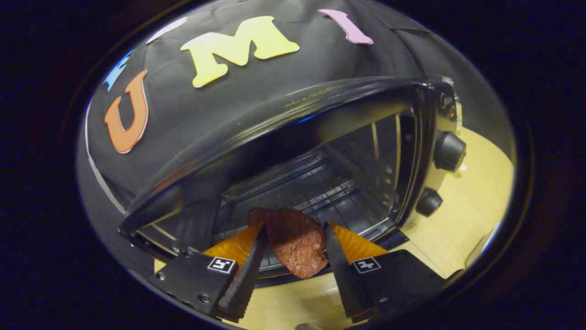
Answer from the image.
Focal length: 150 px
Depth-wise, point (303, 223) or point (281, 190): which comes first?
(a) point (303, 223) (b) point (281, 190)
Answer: a
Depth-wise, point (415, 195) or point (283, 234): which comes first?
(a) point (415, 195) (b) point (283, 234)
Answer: a
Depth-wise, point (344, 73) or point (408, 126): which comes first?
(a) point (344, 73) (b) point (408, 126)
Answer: b
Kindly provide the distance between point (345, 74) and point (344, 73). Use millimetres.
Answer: 6 millimetres.
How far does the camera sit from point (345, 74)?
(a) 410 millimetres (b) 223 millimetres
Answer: a
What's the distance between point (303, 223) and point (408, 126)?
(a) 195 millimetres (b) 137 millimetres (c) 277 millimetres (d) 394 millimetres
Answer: b
